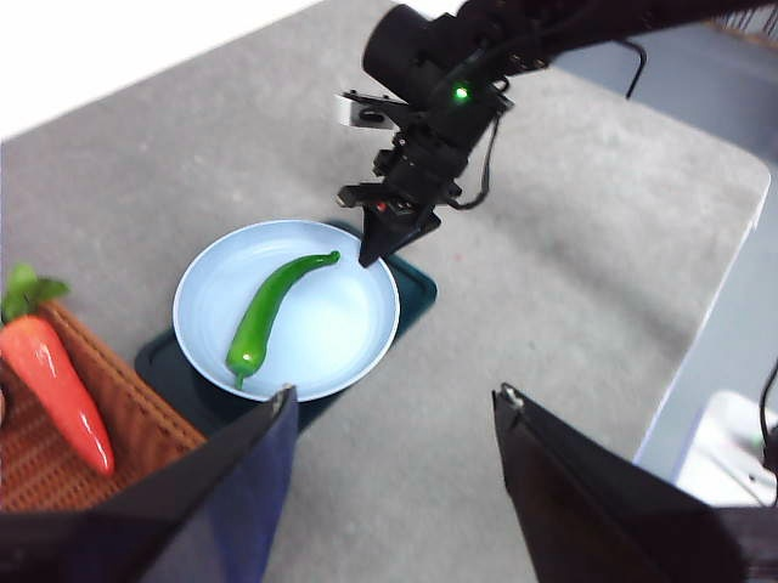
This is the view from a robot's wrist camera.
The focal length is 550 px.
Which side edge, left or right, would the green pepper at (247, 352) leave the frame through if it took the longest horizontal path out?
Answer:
Right
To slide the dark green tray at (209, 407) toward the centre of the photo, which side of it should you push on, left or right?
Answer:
Left
